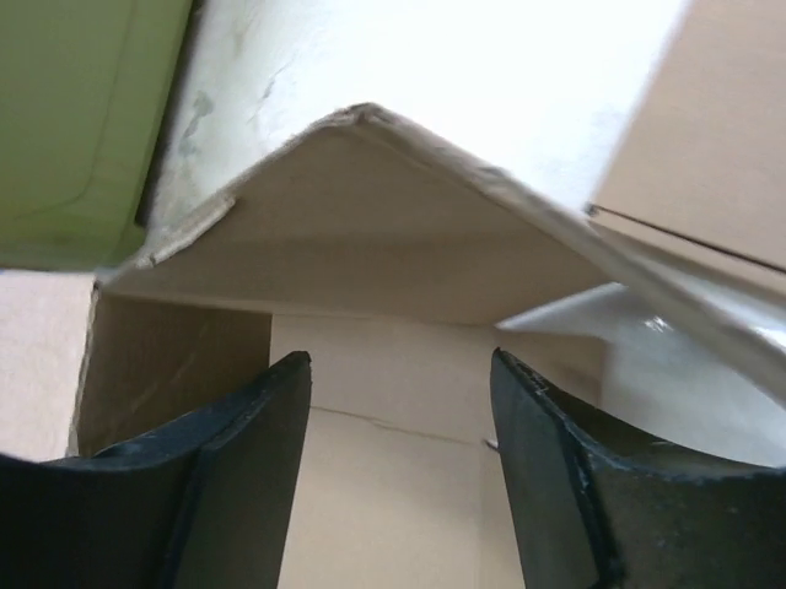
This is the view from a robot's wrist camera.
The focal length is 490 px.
How far apart are the fingertips and the box @ (694,184)?
About 11 centimetres straight-line.
